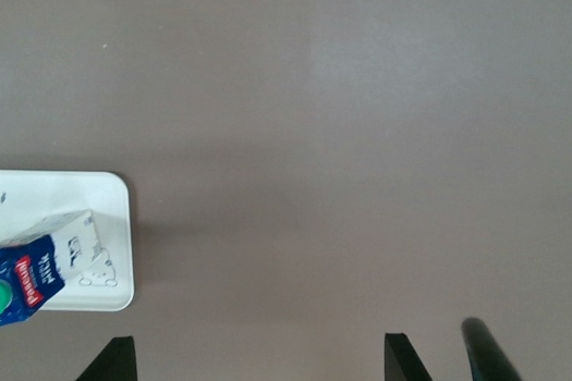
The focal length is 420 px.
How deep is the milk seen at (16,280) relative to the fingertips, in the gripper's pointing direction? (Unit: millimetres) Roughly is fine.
About 295 millimetres along the axis.
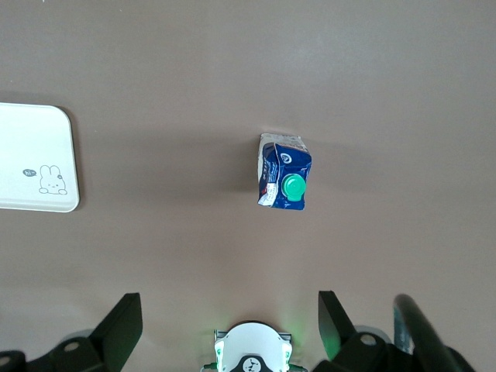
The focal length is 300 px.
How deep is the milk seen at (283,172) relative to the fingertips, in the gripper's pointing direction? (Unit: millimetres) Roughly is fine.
About 240 millimetres along the axis.
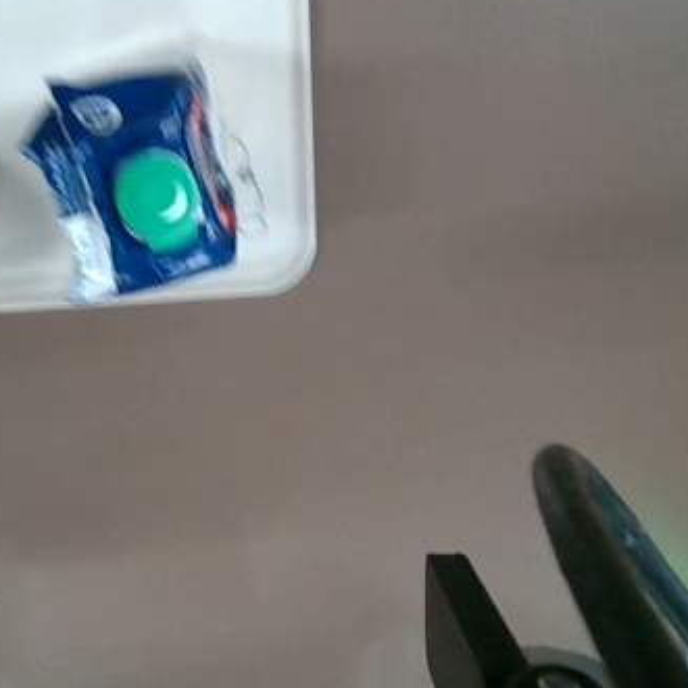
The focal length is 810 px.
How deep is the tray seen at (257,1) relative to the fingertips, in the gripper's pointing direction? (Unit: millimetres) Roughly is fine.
About 324 millimetres along the axis.
